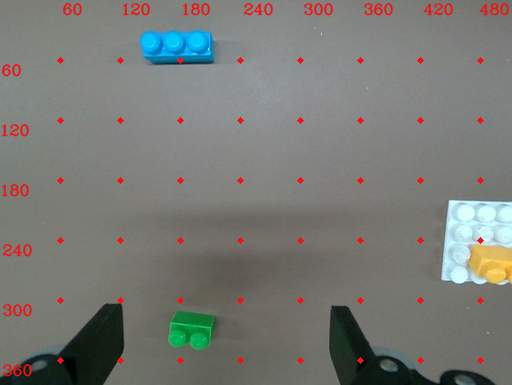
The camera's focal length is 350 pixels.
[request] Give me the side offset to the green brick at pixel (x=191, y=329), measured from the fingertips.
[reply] 7.7 cm to the left to line up with the green brick at pixel (x=191, y=329).
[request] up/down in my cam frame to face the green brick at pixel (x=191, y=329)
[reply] Down, toward the green brick at pixel (x=191, y=329).
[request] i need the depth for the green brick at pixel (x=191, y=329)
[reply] I'd say 51.9 cm.
